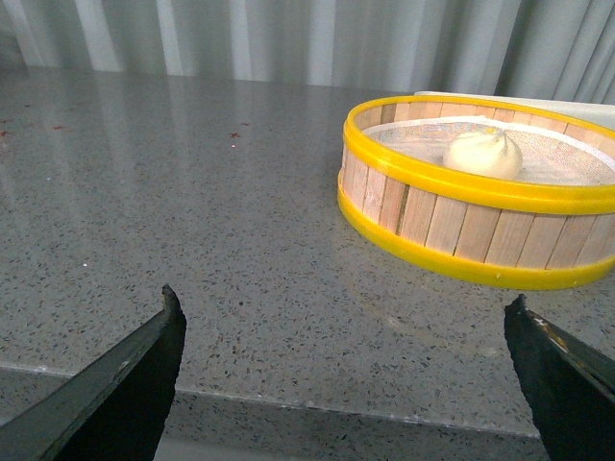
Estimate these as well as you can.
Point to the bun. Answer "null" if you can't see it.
x=482, y=153
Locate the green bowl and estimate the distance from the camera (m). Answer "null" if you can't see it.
null
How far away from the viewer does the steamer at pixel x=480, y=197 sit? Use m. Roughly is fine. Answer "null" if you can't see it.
0.21 meters
